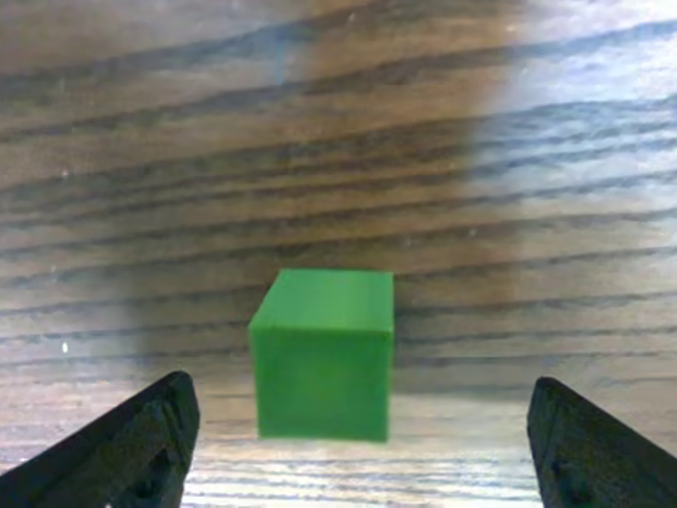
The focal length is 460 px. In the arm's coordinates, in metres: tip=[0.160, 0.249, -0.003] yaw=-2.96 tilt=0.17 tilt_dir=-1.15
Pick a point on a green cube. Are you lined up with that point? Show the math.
Green cube: at (322, 352)
Where the gripper would land: (361, 400)
Gap right in the picture ≈ -0.007 m
Gap up in the picture ≈ 0.019 m
Picture right, in the arm's axes = (cos(yaw), sin(yaw)) = (cos(-2.96), sin(-2.96)) = (-0.984, -0.181)
Picture up, in the arm's axes = (-sin(yaw), cos(yaw)) = (0.181, -0.984)
Move = gap right × picture right + gap up × picture up = -0.007 × (-0.984, -0.181) + 0.019 × (0.181, -0.984) = (0.010, -0.017) m
New position = tip + move = (0.160, 0.249) + (0.010, -0.017) = (0.170, 0.232) m
Distance to move = √(0.010² + (-0.017)²) = 0.01972 m
Lined up (within 0.02 m)? 0.01972 < 0.02, so yes
